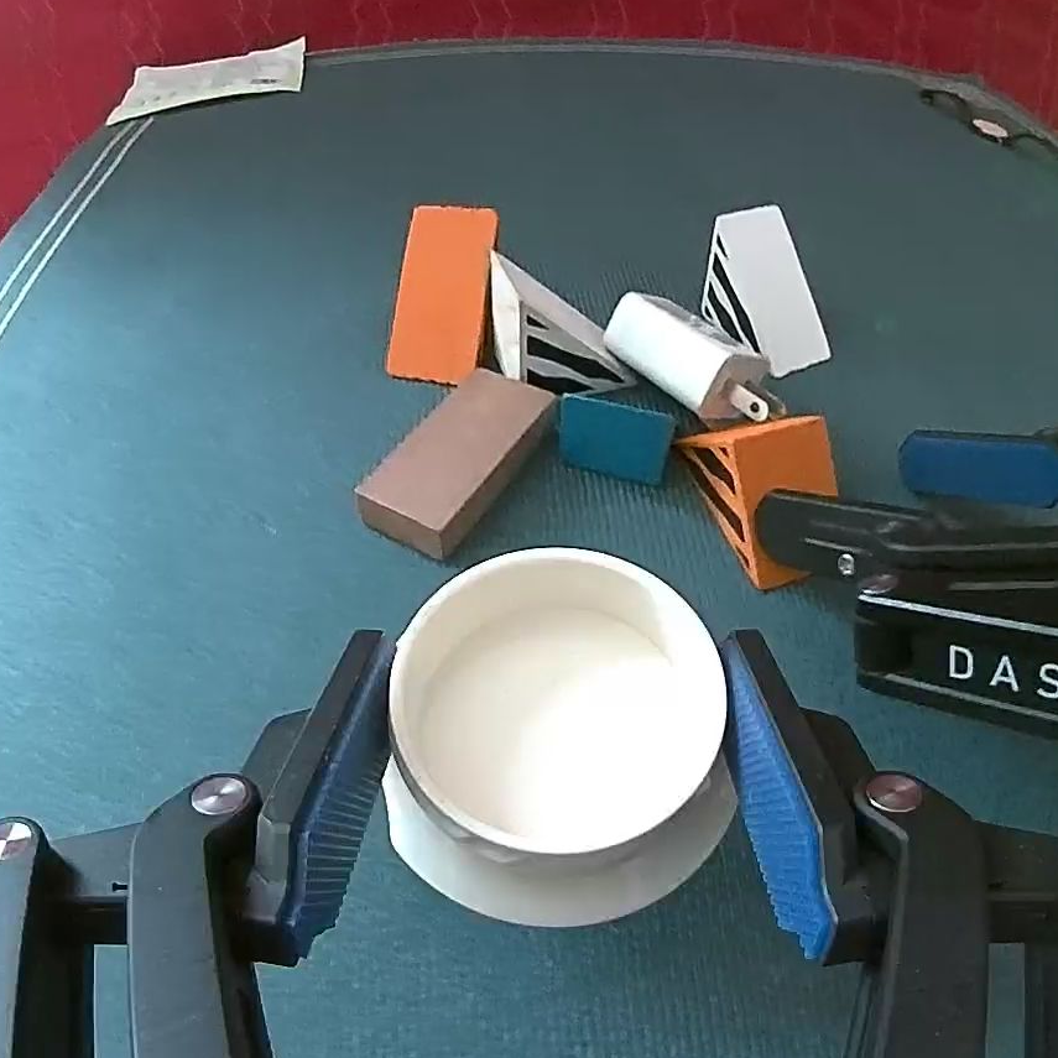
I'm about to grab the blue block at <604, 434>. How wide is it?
approx. 1.2 inches
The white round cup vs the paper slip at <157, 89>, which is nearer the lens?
the white round cup
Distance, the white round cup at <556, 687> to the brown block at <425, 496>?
approx. 3.4 inches
